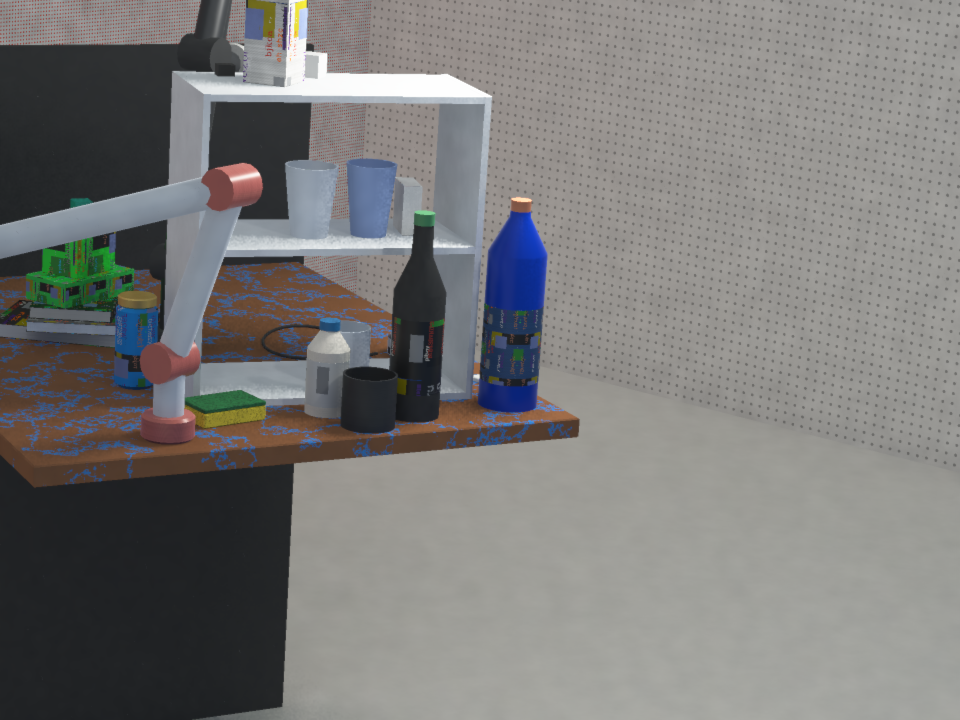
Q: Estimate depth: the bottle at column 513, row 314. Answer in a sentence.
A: I'd estimate 3.60 m.
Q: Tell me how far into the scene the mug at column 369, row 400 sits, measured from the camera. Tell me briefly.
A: Close to 3.47 m.
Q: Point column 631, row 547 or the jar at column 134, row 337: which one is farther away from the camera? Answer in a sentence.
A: Point column 631, row 547 is the farther one.
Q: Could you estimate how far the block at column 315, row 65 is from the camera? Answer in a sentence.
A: I'd estimate 3.63 m.
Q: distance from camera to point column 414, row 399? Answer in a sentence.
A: The depth is 3.55 m.
